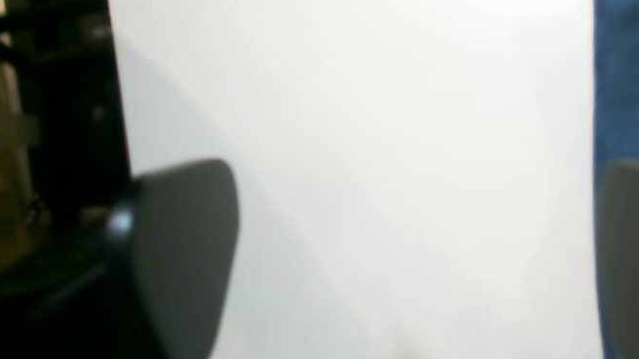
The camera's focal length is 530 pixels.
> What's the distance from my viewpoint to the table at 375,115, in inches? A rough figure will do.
9 inches
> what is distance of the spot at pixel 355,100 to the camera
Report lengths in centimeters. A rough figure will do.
23 centimeters
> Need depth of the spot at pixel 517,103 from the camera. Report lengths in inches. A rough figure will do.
7 inches
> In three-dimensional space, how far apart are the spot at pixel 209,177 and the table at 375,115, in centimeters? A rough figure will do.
14 centimeters
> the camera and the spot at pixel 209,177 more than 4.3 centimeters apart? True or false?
true
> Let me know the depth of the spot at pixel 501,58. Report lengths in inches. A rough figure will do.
8 inches
